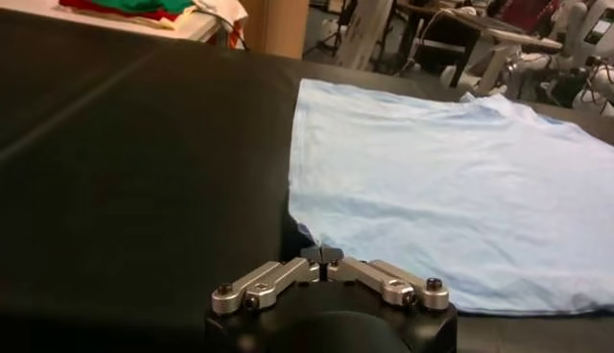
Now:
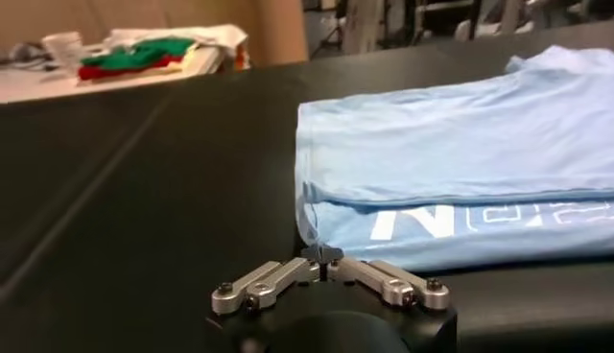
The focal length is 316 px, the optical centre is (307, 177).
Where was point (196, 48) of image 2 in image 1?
[193, 11]
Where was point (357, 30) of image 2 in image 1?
[355, 42]
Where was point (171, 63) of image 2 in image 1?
[163, 19]
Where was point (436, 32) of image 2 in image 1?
[425, 67]
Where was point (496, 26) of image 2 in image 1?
[477, 79]
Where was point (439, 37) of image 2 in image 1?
[426, 73]
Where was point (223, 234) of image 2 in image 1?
[177, 202]
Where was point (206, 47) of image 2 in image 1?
[204, 14]
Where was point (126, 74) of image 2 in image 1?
[112, 14]
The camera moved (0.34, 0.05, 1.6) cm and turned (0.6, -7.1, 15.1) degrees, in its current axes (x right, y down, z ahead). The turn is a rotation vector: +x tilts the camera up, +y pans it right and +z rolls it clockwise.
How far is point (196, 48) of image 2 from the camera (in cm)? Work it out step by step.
Match in image 1: (193, 11)
Lens distortion: small
Corrected for the turn = (193, 11) rotated by (-0.6, 7.1, -15.1) degrees = (199, 51)
Parallax in x = 199 − 196 = 3 px, too small to triangulate
Estimated depth ≈ 86.8 cm
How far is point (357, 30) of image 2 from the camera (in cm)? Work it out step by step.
Match in image 1: (355, 42)
Lens distortion: small
Corrected for the turn = (355, 42) rotated by (-0.6, 7.1, -15.1) degrees = (358, 30)
Parallax in x = 358 − 357 = 1 px, too small to triangulate
Estimated depth ≈ 262.8 cm
